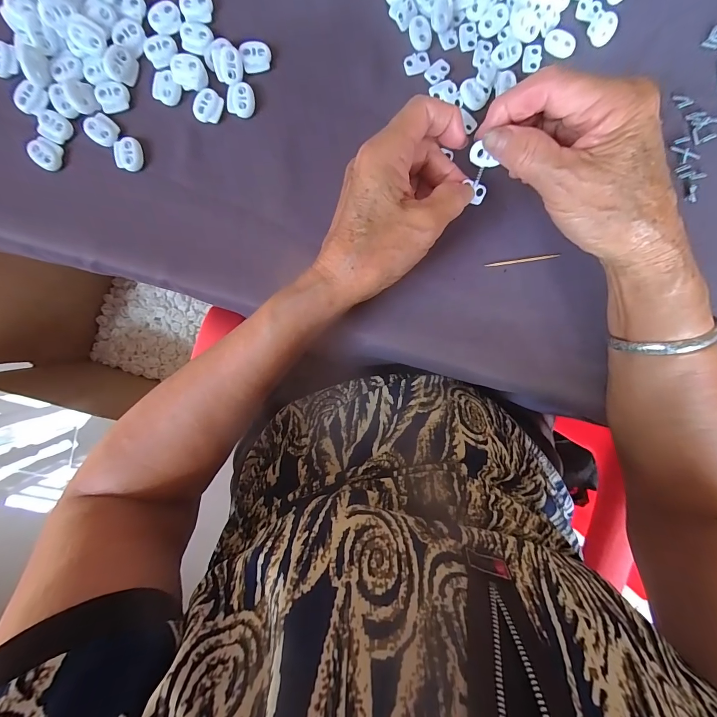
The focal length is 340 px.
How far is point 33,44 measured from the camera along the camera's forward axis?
232mm

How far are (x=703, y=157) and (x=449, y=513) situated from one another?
33.8cm

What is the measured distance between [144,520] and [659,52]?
499 millimetres

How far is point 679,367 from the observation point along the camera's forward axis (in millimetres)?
221

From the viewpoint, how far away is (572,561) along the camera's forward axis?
0.212m

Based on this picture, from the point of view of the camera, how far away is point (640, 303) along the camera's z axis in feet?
0.712

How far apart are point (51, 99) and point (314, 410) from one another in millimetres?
298

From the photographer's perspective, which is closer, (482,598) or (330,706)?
(330,706)

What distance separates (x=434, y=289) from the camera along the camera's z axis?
10.61 inches

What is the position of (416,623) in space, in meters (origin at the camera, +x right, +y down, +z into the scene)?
(0.026, 0.117, 0.151)

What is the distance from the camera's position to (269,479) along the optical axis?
28.2 centimetres

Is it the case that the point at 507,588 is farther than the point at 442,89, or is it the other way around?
the point at 442,89

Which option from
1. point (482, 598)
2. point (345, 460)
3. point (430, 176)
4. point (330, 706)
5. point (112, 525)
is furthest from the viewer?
point (345, 460)

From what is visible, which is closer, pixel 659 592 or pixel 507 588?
pixel 507 588

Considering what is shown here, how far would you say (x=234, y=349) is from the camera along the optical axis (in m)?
0.217

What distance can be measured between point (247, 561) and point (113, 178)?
0.277 meters

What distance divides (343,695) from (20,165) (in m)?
0.370

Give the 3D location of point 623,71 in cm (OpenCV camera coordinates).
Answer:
(20.3, -22.0, 26.3)

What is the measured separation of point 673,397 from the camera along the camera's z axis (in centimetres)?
22.8

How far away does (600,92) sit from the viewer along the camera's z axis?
0.571 ft

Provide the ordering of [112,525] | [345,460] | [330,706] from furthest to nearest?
[345,460] → [112,525] → [330,706]

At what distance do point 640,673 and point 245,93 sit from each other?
0.405m

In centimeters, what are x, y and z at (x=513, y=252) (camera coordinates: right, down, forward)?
(12.3, -8.4, 27.1)
